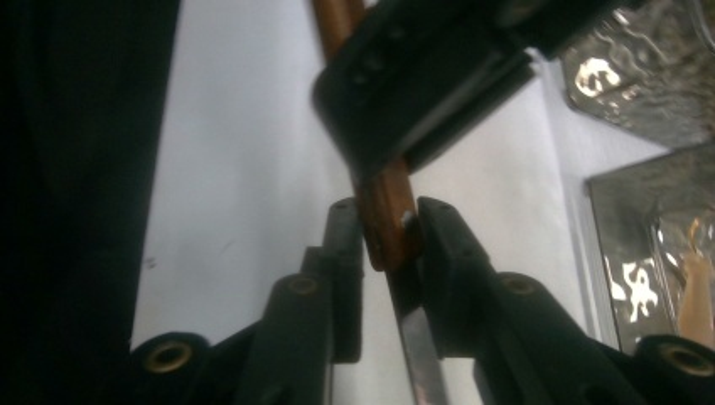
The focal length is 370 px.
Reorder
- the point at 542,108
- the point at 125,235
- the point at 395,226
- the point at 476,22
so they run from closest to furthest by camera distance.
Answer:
the point at 476,22, the point at 395,226, the point at 125,235, the point at 542,108

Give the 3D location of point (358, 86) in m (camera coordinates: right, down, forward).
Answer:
(0.000, -0.022, 0.069)

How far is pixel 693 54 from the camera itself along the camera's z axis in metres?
0.200

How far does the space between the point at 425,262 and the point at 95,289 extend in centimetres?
8.7

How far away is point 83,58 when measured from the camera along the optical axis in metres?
0.109

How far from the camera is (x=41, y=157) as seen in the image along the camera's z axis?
3.88 inches

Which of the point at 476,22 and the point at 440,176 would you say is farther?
the point at 440,176

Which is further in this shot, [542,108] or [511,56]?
[542,108]

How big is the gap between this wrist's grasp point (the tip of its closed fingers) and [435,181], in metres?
0.066

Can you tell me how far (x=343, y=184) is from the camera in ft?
0.473

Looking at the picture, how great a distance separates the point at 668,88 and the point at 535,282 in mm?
247

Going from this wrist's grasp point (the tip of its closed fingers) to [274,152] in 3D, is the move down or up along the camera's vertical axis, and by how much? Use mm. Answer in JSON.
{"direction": "up", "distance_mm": 25}

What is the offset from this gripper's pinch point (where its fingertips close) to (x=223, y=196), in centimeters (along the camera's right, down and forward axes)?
(-5.2, -0.9, 0.7)

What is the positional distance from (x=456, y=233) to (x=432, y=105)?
0.095ft

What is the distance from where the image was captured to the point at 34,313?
0.091m

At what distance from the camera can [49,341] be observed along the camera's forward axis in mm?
91

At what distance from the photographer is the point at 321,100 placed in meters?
0.077

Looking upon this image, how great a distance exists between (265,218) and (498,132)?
14.3 centimetres

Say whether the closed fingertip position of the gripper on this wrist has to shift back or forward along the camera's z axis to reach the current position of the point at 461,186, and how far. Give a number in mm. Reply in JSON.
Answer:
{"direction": "forward", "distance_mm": 66}

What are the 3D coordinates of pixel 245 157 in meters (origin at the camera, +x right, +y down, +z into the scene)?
(-0.038, -0.015, 0.126)

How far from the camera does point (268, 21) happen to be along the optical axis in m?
0.144

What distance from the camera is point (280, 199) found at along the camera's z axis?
129 millimetres

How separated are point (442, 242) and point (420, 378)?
0.031 meters

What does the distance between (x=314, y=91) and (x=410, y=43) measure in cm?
2.5

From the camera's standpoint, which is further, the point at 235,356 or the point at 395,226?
the point at 395,226

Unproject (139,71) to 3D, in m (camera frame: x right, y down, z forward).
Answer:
(-0.069, -0.042, 0.115)

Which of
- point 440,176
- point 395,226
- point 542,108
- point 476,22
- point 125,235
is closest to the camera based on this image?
point 476,22
